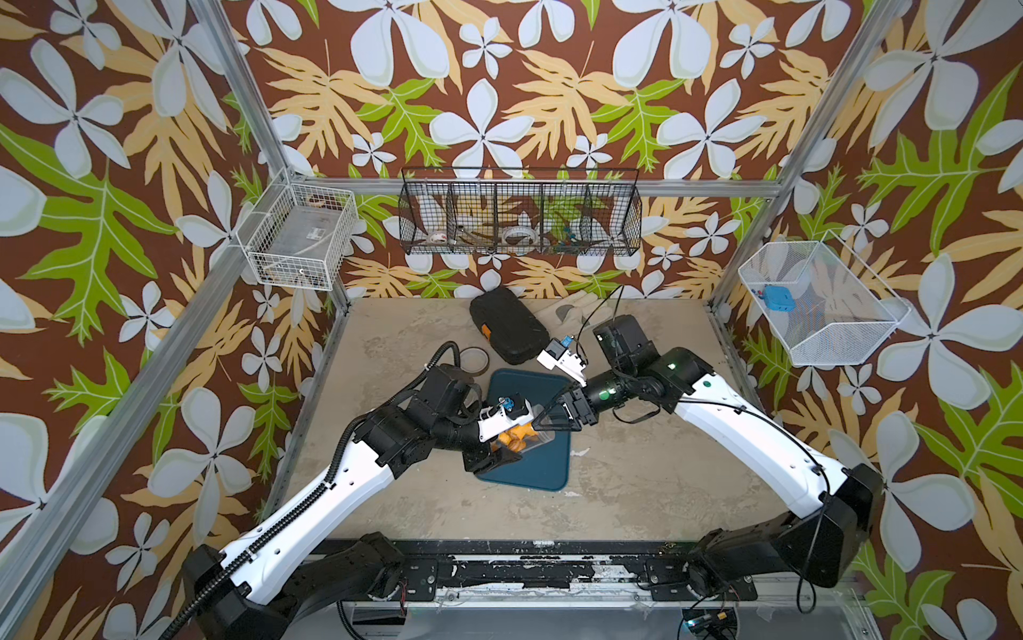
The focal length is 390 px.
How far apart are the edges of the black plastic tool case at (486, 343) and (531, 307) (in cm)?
17.3
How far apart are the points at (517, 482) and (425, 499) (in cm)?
20.4
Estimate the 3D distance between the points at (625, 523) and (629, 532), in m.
0.018
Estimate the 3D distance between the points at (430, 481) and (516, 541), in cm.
22.7
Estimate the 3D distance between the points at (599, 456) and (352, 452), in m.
0.612
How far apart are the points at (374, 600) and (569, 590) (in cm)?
36.6
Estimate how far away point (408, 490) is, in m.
0.875
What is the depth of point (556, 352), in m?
0.639
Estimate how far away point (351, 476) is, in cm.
46.3
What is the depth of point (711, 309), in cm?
126.2
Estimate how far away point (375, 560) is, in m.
0.646
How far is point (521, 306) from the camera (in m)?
1.154
